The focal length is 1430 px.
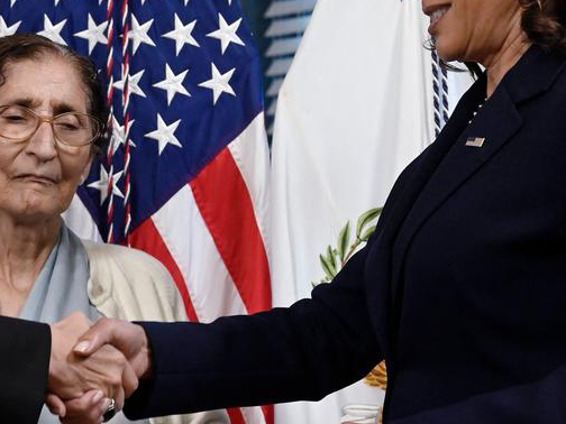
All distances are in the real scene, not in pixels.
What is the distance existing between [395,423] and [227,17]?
179 centimetres

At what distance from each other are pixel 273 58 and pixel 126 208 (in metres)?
1.02

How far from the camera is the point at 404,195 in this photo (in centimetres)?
188

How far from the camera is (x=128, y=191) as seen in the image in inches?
127

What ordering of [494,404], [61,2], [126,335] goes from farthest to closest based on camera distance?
[61,2], [126,335], [494,404]

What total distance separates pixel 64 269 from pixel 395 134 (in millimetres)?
780

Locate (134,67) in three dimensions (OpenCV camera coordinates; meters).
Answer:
(-0.34, -0.33, 3.31)

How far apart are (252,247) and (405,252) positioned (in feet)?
4.69

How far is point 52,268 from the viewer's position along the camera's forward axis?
2760 millimetres

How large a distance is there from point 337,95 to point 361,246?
13.2 inches

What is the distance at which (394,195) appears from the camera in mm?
1922

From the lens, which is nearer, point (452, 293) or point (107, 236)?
point (452, 293)

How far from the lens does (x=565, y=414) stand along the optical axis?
157 centimetres

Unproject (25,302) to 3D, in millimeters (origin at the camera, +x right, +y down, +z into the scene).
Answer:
(-493, 174, 2728)

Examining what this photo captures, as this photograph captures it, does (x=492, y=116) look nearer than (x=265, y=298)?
Yes

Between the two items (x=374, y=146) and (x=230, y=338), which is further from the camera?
(x=374, y=146)

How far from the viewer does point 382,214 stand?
6.34 ft

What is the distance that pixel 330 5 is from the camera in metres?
3.16

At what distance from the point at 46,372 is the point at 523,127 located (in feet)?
2.18

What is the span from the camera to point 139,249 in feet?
10.6

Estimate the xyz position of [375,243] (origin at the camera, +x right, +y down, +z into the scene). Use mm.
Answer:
(120, 42, 1908)

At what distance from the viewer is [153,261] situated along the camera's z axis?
285cm

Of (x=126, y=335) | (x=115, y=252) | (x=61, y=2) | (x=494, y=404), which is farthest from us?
(x=61, y=2)
